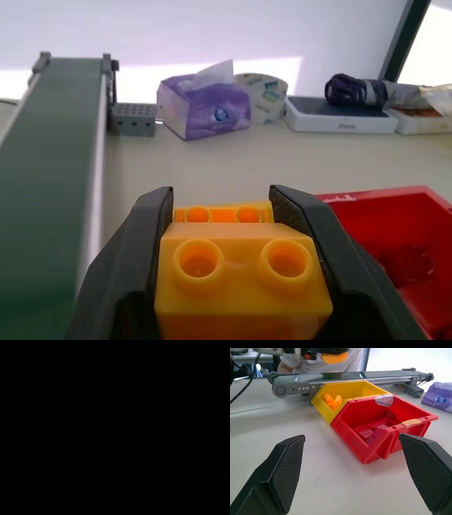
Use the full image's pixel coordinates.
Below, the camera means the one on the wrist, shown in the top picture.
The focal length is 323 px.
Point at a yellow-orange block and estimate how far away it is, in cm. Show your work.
Location: (241, 286)
Opposite edges: (159, 282), (325, 282)
Span in the image = 325 - 159 = 166 px
Physical span ~ 3.3 cm
Distance = focal length * physical span / span in the image = 323 * 3.3 / 166 = 6.4 cm
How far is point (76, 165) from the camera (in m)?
0.262
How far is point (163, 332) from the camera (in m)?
0.063
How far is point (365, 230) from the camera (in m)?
0.263
